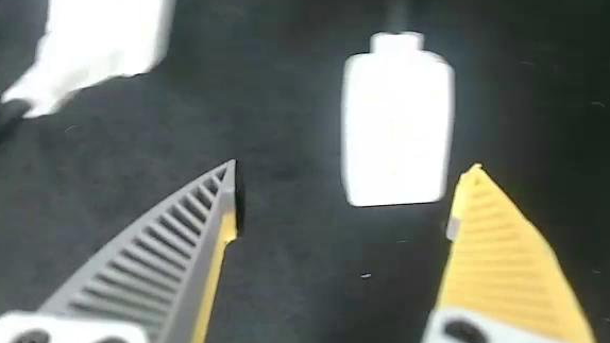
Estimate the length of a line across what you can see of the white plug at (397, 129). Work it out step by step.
Actual size ≈ 5.4 cm
Edge pixels: (397, 34), (397, 203)
Apparent size = 203 − 34 = 169 px
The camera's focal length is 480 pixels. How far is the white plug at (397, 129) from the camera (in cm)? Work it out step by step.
Distance from the camera = focal length × actual size ÷ apparent size = 480 × 5.4 ÷ 169 = 15.3 cm
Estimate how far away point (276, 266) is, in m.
0.19
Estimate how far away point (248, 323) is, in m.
0.20
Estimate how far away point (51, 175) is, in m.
0.18
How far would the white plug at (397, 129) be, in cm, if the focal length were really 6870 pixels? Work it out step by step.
Distance from the camera = focal length × actual size ÷ apparent size = 6870 × 5.4 ÷ 169 = 219.5 cm
